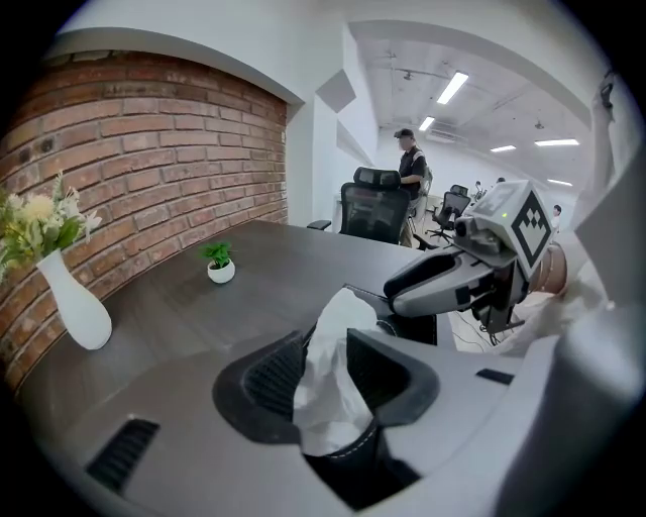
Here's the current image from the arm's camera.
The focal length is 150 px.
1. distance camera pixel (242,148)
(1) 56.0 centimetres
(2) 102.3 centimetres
(1) 56.0 centimetres
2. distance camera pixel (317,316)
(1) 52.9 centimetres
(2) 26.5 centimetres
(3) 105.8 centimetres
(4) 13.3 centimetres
(2) 26.5 centimetres
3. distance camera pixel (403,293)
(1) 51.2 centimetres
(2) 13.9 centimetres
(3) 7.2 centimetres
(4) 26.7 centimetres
(2) 13.9 centimetres
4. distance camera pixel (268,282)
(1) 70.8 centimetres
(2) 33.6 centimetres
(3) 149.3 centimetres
(2) 33.6 centimetres
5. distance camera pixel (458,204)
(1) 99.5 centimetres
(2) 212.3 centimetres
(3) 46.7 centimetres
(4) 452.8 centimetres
(2) 212.3 centimetres
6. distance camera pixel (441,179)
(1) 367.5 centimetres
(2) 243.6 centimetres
(1) 367.5 centimetres
